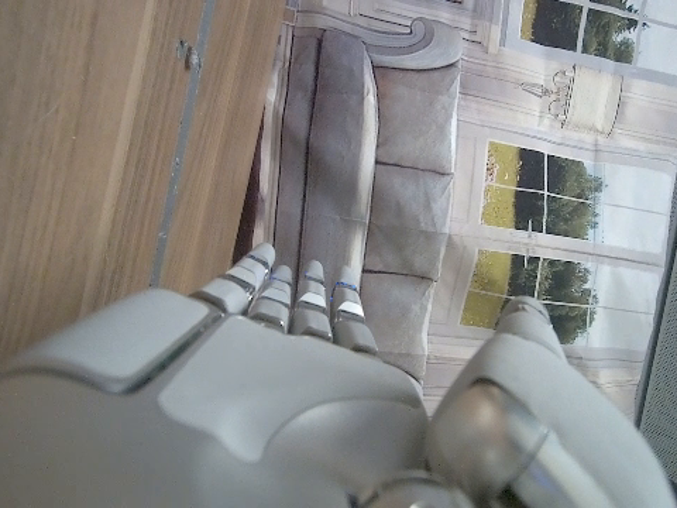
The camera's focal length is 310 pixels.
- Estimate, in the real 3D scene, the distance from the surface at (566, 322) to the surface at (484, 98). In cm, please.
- About 43.8cm
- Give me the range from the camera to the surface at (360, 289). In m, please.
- About 0.610m
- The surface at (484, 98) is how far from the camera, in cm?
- About 58.0cm
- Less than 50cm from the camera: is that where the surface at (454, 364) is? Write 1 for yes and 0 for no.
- 0
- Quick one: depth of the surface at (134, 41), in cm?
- About 22.5cm
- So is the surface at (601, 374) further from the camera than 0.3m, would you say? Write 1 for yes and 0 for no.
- 1
